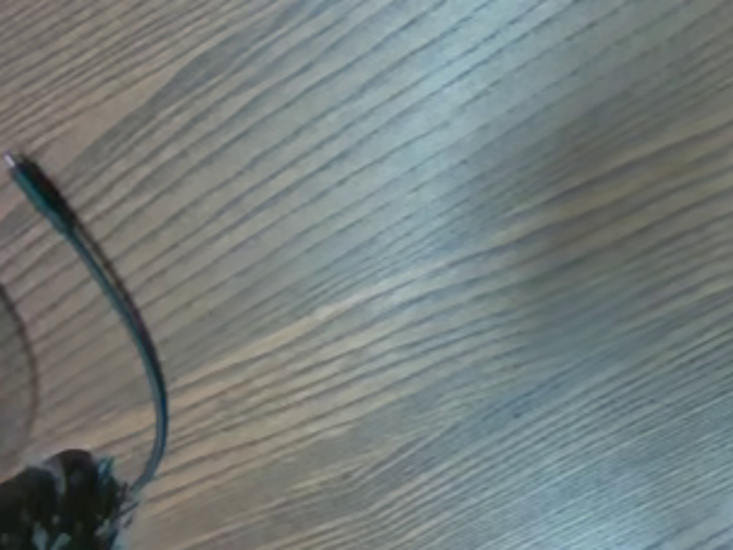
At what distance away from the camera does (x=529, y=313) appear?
1.092 ft

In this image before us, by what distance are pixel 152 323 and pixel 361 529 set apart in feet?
0.440

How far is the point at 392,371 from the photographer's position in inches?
13.93

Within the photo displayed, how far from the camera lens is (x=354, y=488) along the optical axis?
372 mm

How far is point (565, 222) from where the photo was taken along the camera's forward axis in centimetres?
31.9

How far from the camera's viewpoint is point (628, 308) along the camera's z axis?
0.322 meters

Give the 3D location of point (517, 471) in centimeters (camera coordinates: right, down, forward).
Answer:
(6.9, 8.9, 35.2)

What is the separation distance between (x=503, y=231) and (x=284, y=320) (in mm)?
105

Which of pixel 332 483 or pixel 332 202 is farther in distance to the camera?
pixel 332 483

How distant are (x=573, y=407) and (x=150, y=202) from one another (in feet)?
0.675

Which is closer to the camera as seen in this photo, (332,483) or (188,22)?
(188,22)

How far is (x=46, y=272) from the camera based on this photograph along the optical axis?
380 mm

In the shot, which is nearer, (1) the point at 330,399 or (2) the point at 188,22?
(2) the point at 188,22

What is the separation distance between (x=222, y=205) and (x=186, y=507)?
0.480 ft

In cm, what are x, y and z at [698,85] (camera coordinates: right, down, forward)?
(13.3, -7.6, 29.3)

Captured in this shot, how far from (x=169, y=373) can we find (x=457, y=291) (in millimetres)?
138

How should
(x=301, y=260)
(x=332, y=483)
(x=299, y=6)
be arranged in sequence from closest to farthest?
(x=299, y=6) < (x=301, y=260) < (x=332, y=483)

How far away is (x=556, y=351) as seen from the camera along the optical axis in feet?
1.096

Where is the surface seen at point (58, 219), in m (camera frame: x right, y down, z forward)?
(-0.133, -0.026, 0.372)

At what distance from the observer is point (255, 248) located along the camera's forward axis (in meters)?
0.354

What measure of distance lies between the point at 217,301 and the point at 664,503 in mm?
219

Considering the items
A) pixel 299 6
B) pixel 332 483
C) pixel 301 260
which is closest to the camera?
pixel 299 6

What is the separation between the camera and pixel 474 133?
12.57 inches
